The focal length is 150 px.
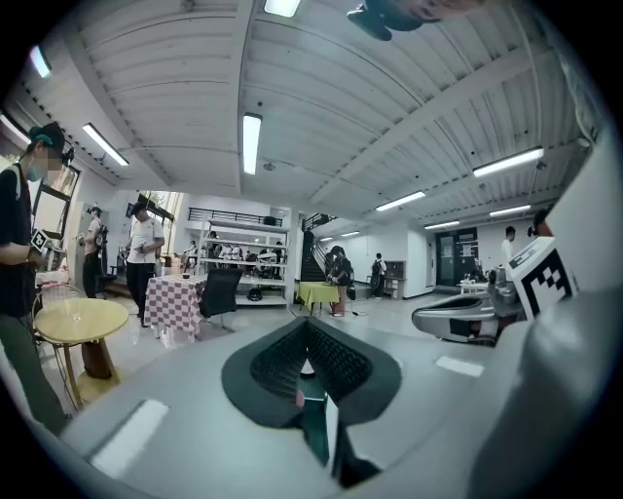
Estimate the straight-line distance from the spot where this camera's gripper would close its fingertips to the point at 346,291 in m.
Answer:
3.231

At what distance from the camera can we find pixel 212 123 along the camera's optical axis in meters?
1.468

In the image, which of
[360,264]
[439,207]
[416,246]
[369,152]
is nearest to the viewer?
[369,152]

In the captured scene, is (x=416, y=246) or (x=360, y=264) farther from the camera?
(x=360, y=264)

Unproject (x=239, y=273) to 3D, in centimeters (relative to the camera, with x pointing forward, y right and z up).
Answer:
(182.0, -90.1, -33.3)

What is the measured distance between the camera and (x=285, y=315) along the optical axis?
291.2 centimetres

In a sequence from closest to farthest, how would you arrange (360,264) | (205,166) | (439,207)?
(205,166), (439,207), (360,264)

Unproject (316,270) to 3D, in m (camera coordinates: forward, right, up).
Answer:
(6.400, 0.354, -0.984)

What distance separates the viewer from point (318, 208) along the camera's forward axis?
13.813 feet

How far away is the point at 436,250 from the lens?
5.476 meters

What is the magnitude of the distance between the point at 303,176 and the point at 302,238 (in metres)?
3.279

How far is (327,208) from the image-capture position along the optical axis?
14.160 ft

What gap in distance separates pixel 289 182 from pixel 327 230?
3.396 meters

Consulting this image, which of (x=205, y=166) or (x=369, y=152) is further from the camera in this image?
(x=205, y=166)

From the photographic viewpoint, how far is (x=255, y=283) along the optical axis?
3.133m

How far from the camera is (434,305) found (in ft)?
0.529

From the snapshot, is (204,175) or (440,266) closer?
(204,175)

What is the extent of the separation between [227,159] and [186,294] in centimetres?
238.9

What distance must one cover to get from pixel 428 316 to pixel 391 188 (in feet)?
12.188

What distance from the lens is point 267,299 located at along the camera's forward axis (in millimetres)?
3386

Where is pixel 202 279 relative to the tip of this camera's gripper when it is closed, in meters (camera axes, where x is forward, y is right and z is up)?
(1.655, -1.468, -0.378)

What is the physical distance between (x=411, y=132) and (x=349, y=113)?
800mm

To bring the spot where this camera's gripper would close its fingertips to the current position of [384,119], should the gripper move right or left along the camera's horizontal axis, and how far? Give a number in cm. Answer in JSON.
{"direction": "right", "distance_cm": 95.6}

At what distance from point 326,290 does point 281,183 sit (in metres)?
2.592

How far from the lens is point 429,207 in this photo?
3.630 metres

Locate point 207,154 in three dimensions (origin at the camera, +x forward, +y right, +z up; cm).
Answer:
(210.3, -182.8, 169.8)

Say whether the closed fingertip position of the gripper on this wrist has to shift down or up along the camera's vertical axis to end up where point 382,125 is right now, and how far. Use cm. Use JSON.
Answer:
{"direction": "up", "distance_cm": 167.3}
